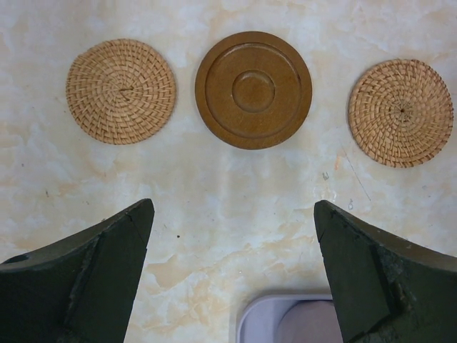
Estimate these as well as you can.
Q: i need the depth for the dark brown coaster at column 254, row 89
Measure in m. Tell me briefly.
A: Looks like 0.262 meters.
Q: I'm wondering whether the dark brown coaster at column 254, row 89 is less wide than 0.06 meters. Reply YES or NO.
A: NO.
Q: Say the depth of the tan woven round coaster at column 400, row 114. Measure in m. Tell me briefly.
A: Approximately 0.272 meters.
